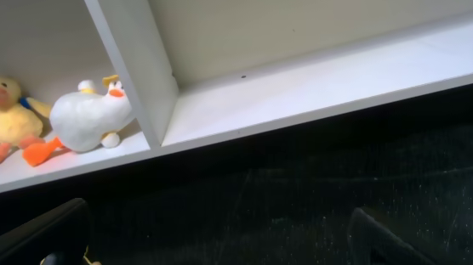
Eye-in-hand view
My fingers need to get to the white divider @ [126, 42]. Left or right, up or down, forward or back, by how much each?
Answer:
Left 0.108 m, up 0.007 m, forward 0.227 m.
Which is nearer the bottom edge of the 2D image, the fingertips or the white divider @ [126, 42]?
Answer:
The fingertips.
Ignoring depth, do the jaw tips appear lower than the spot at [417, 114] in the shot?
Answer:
Yes.
